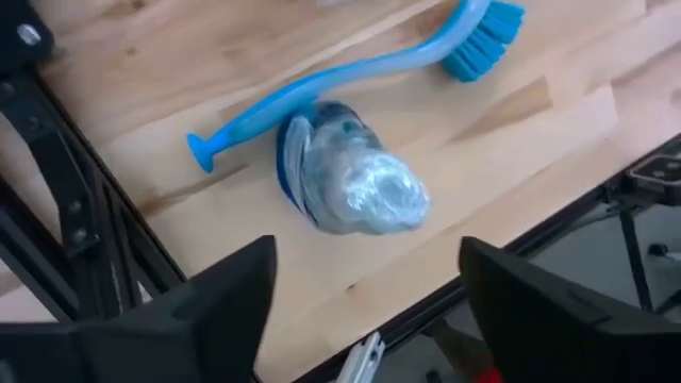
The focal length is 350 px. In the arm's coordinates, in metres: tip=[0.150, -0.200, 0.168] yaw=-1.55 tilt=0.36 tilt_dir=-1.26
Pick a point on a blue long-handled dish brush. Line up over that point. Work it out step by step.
Blue long-handled dish brush: at (351, 79)
Spot straight below the gripper: (284, 170)
Error right in the image ≈ 0.051 m
Error up in the image ≈ 0.066 m
Image right, in the arm's axes = (cos(yaw), sin(yaw)) = (cos(-1.55), sin(-1.55)) = (0.021, -1.000)
Image up, in the arm's axes = (-sin(yaw), cos(yaw)) = (1.000, 0.021)
Move = error right · image right + error up · image up = 0.051 · (0.021, -1.000) + 0.066 · (1.000, 0.021) = (0.067, -0.050) m
New position = tip + move = (0.150, -0.200) + (0.067, -0.050) = (0.217, -0.250) m
Distance to move = √(0.067² + (-0.050)²) = 0.084 m
Lined up already (within 0.02 m)? 0.084 ≥ 0.02, so no
